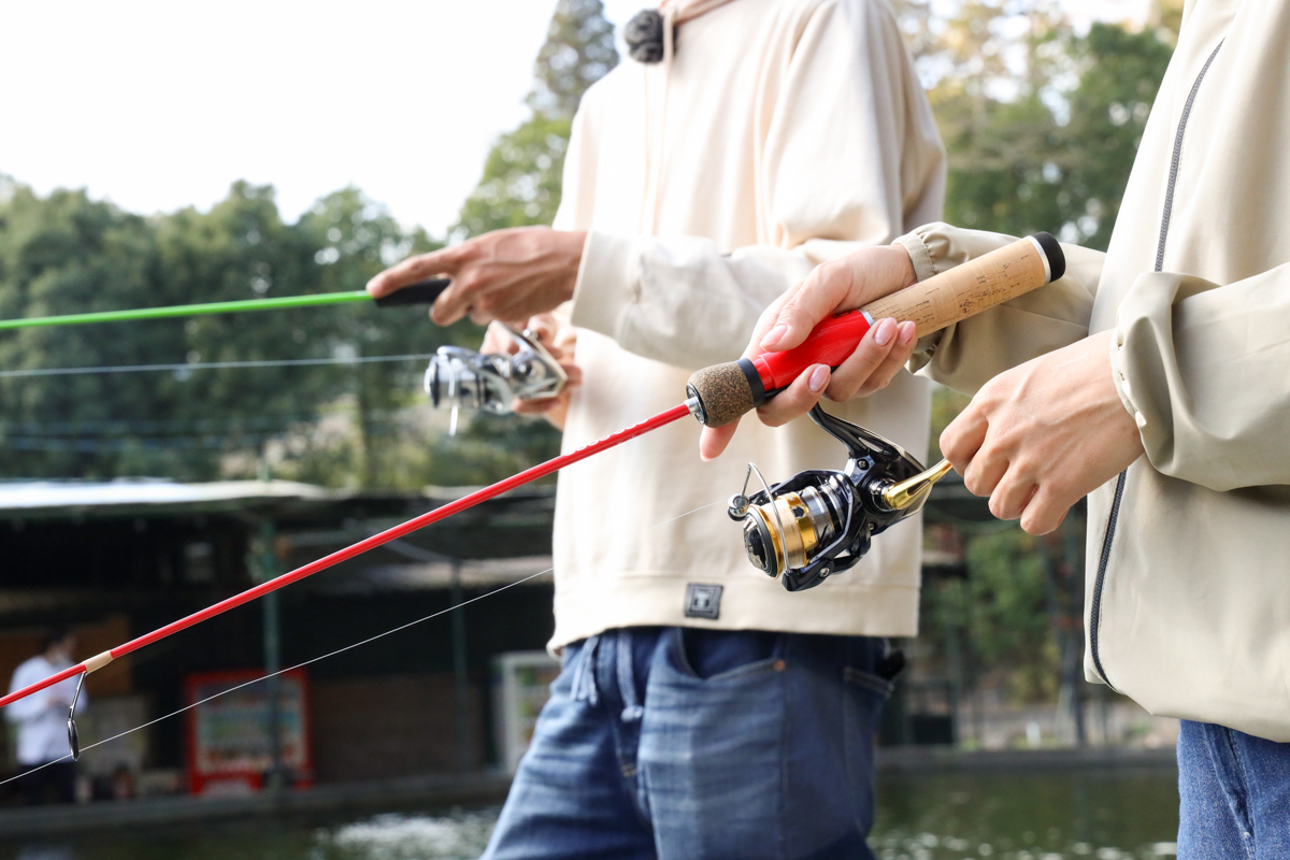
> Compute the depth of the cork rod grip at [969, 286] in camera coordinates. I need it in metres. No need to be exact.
approximately 1.01 m
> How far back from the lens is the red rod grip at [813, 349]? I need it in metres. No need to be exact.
approximately 1.01 m
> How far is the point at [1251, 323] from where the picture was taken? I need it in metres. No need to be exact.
approximately 0.85 m
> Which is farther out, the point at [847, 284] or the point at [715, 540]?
the point at [715, 540]
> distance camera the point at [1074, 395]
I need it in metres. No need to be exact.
approximately 0.90 m
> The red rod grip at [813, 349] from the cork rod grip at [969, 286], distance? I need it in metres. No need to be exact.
approximately 0.09 m
